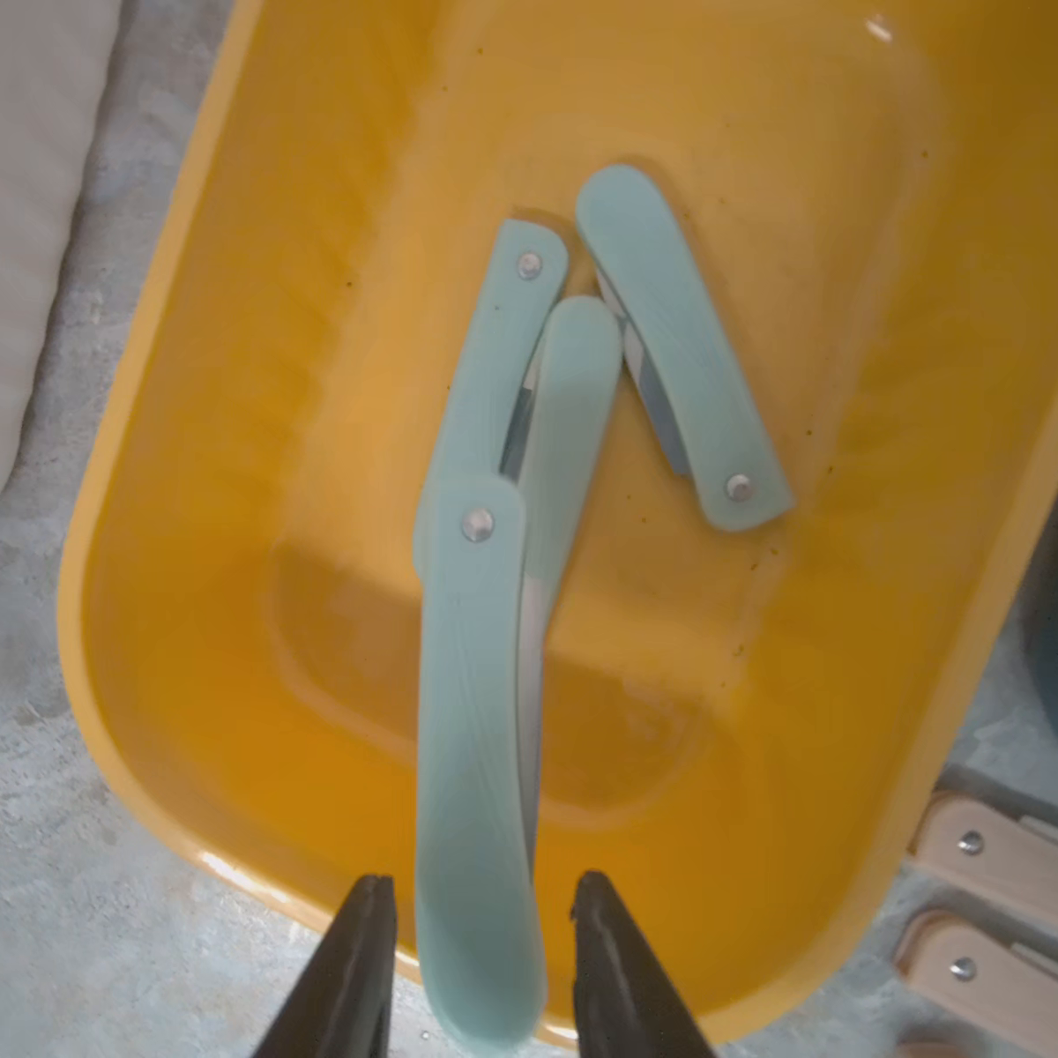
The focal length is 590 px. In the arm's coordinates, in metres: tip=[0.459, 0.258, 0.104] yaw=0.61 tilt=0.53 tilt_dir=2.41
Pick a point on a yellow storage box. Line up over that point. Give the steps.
Yellow storage box: at (170, 457)
Where the gripper would land: (485, 893)
Error right in the picture ≈ -0.078 m
Error up in the picture ≈ 0.073 m
Picture right, in the arm's axes = (cos(yaw), sin(yaw)) = (cos(0.61), sin(0.61)) = (0.820, 0.573)
Picture up, in the arm's axes = (-sin(yaw), cos(yaw)) = (-0.573, 0.820)
Move = error right * picture right + error up * picture up = -0.078 * (0.820, 0.573) + 0.073 * (-0.573, 0.820) = (-0.106, 0.015) m
Target = tip + move = (0.459, 0.258) + (-0.106, 0.015) = (0.353, 0.273) m
Distance to move = sqrt((-0.106)^2 + 0.015^2) = 0.107 m
Lined up to begin with (within 0.02 m)? 0.107 >= 0.02, so no
